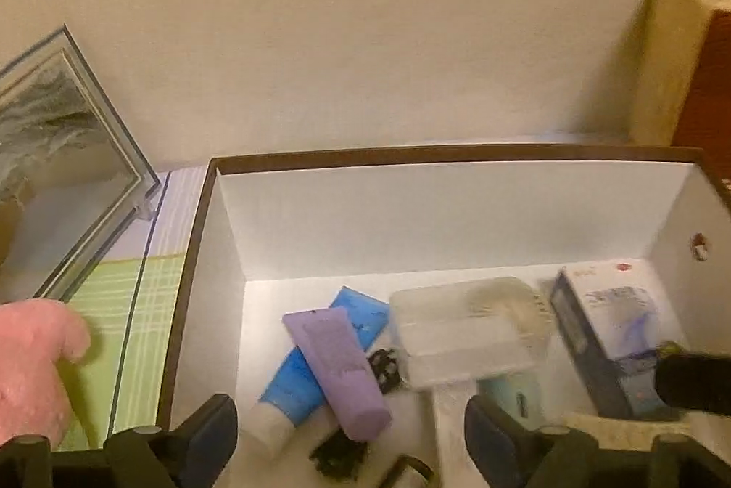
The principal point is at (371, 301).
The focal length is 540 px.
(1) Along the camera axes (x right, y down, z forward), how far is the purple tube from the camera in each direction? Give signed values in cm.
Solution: (-1.7, 3.8, 33.7)
